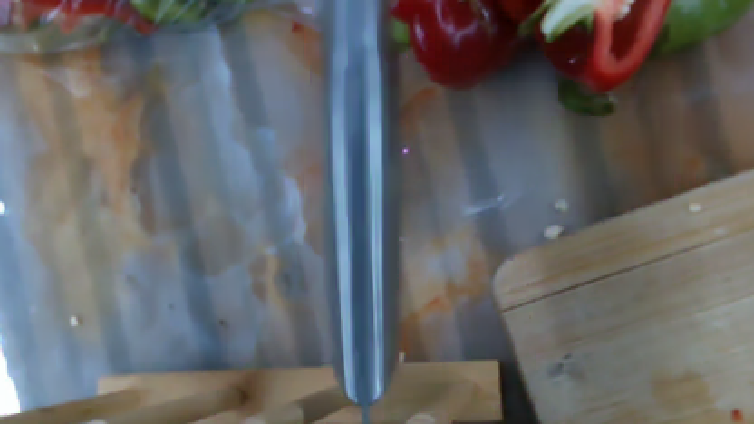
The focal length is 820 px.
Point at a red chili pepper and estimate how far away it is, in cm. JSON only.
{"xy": [464, 37], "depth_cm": 26.6}
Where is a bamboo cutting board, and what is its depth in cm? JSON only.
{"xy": [751, 299], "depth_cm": 26.8}
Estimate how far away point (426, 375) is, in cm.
29.7
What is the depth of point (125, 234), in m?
0.34
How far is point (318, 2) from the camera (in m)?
0.32
